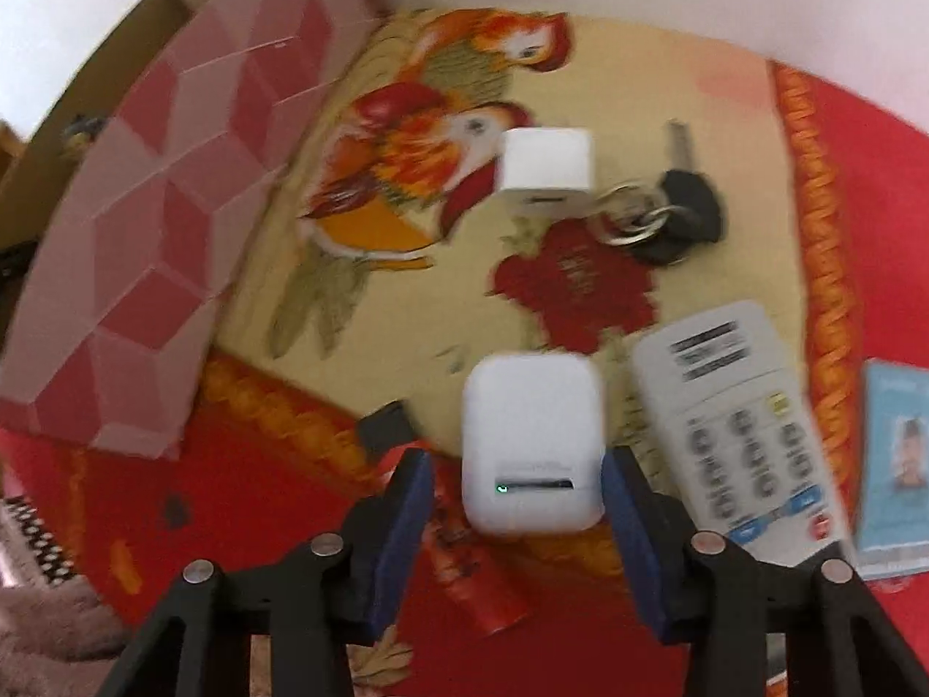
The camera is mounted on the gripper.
Input: Looking through the back of a transparency of this image, is the red tube at (479, 573) on the left or right of the black key at (680, 211)?
Output: right
Input: Which of the white charger cube at (546, 170) or the red tube at (479, 573) would a wiper moving downward from the image's top border reach sooner?
Output: the white charger cube
Input: A guess about which side of the red tube at (479, 573) the grey keypad at (738, 430) is on turned out incorrect. Which side was guessed, left or right?
Output: left
Input: Reading the scene right to left like a line of text, which comes first, the white charger cube at (546, 170) or the grey keypad at (738, 430)?
Output: the grey keypad
